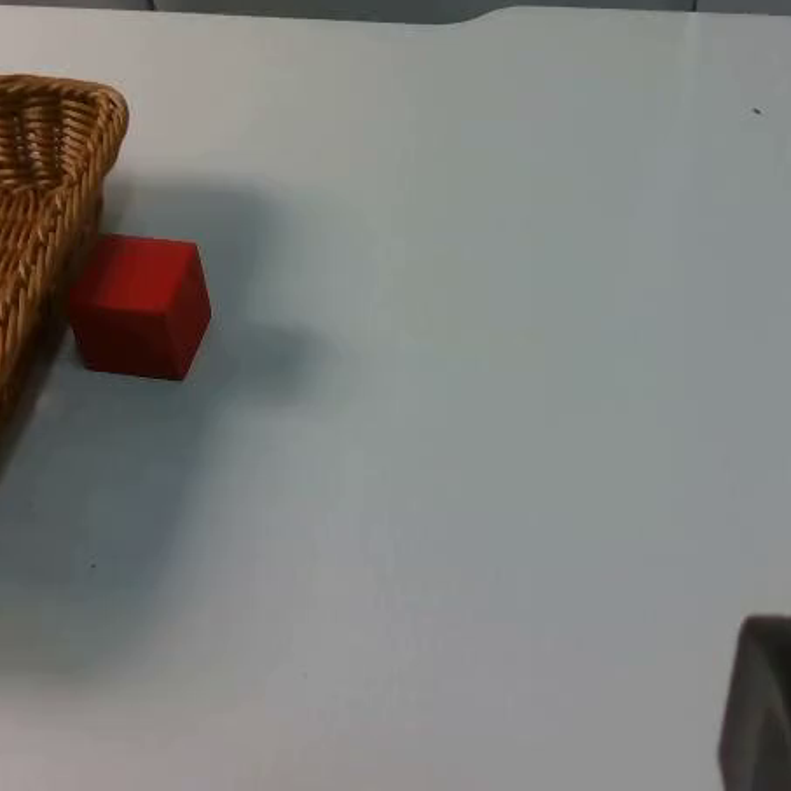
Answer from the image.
The cube has a width of 72 millimeters.
From the lens, the cube is about 488 millimeters away.
